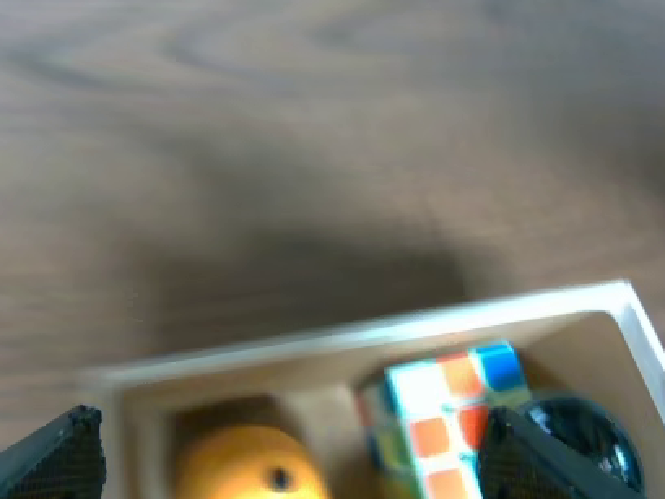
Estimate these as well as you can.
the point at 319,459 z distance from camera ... 24.5 cm
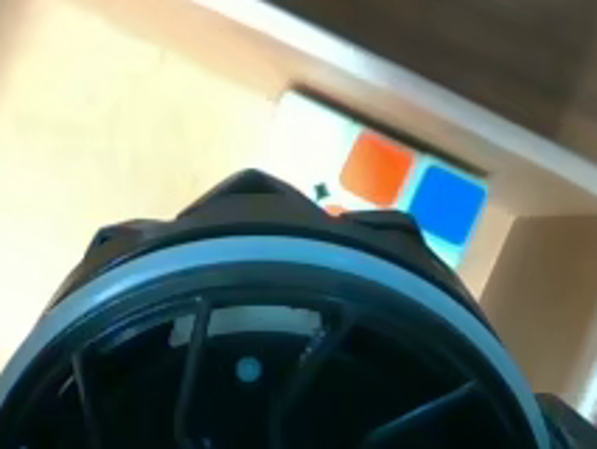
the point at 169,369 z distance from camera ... 8.2 cm
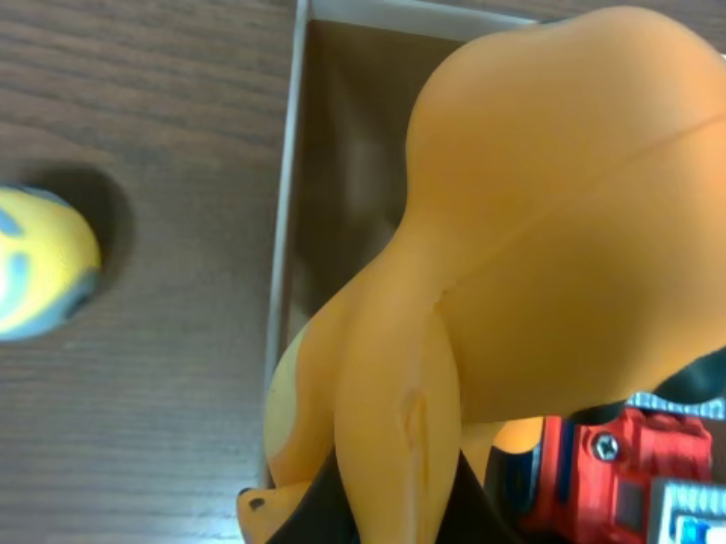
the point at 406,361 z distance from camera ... 6.5 cm
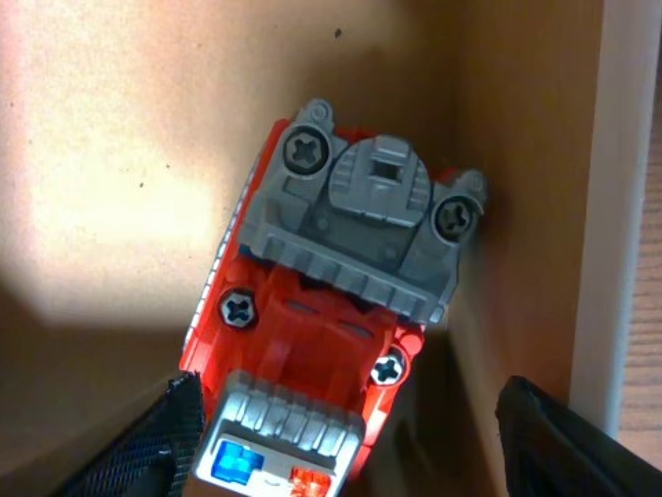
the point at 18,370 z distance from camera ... 17.5 cm
